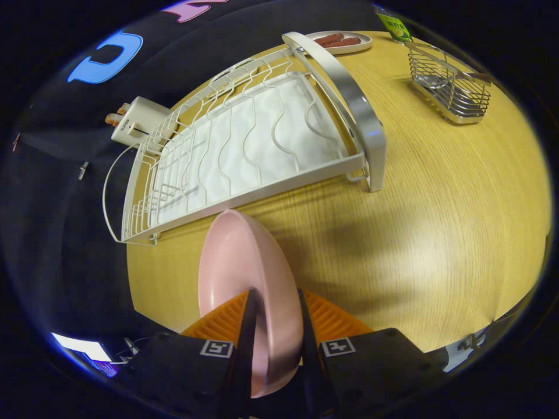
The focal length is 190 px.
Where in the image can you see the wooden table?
[424, 233]

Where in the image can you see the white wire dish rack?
(249,139)

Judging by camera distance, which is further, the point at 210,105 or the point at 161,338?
the point at 210,105

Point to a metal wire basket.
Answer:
(450, 87)

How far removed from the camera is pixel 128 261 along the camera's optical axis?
1.332 ft

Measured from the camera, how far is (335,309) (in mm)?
101

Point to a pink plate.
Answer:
[240, 273]

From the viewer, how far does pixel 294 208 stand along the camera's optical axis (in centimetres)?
19.1

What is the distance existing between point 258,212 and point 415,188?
0.535 feet

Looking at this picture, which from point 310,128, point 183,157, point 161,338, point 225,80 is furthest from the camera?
point 183,157

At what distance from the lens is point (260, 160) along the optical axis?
0.730 feet

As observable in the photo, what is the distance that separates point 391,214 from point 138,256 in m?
0.515

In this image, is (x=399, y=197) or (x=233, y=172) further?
(x=233, y=172)

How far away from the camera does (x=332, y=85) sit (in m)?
0.221

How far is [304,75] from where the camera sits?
222mm

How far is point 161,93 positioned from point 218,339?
79.6 cm

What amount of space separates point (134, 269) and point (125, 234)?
197 mm

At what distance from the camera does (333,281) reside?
155 mm

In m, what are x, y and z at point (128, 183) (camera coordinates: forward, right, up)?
(0.282, -0.290, 0.063)

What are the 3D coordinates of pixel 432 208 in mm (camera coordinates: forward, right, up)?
(124, 131, 3)

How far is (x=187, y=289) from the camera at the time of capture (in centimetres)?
24.5
